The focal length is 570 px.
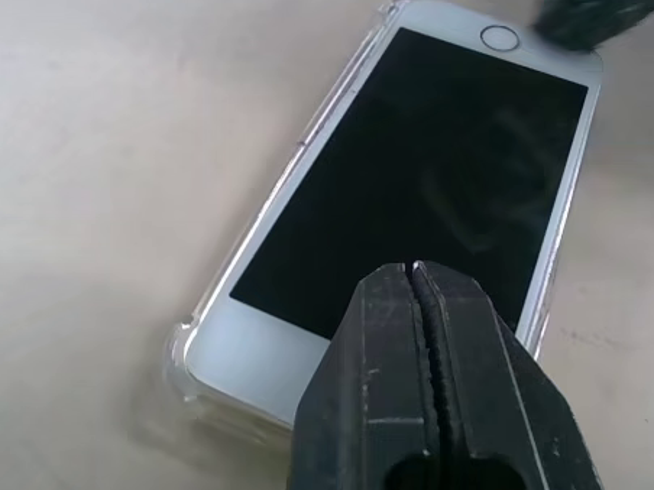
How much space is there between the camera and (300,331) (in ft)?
0.341

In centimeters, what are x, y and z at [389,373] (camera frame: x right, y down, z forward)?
(0.7, 1.5, 6.4)

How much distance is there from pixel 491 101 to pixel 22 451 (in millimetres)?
119

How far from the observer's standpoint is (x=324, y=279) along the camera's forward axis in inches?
4.16

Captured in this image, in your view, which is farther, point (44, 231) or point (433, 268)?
point (44, 231)

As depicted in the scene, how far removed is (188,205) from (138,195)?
1.2cm

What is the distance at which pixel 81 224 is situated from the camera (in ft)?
0.404

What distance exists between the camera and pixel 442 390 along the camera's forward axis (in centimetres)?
6.2

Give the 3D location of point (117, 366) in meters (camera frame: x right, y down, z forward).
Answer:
(-0.038, 0.022, 0.105)

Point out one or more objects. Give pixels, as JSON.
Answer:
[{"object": "clear case", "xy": [190, 338]}]

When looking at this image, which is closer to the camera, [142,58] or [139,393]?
[139,393]

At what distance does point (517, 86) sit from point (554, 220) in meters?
0.039

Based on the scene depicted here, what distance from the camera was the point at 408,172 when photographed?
0.395 ft

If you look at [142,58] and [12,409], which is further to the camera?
[142,58]

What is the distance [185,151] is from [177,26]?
0.044 meters

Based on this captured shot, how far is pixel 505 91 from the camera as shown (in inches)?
5.38

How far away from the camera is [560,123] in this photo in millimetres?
133

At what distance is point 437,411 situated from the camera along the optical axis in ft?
0.199
